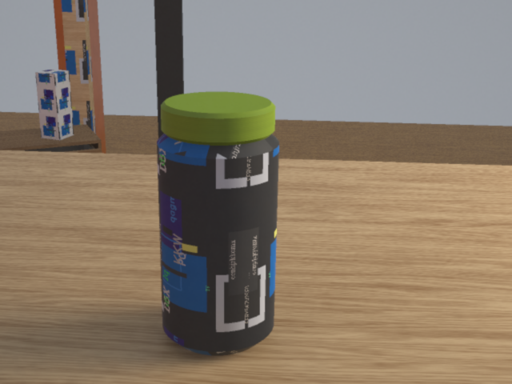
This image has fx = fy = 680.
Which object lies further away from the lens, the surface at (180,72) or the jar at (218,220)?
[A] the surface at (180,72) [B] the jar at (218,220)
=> A
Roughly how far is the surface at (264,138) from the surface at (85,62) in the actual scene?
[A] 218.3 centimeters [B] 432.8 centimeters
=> A
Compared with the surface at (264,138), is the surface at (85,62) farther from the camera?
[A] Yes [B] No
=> A
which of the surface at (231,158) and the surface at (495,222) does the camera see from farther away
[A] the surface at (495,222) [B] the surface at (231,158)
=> A
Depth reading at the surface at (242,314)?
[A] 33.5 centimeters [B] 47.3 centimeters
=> A
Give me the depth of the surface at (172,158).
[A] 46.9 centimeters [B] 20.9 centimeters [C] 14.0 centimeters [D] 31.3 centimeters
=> D
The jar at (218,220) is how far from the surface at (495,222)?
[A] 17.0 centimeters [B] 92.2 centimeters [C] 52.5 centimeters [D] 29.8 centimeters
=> D
